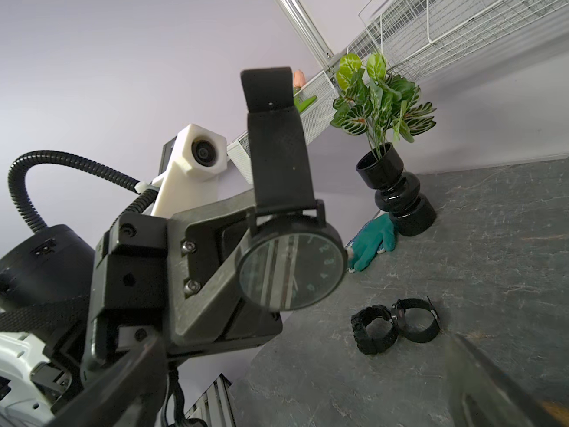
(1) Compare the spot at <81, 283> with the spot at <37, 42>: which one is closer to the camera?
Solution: the spot at <81, 283>
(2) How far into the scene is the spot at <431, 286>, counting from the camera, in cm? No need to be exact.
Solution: about 49 centimeters
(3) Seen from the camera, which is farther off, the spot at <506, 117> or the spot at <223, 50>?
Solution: the spot at <223, 50>
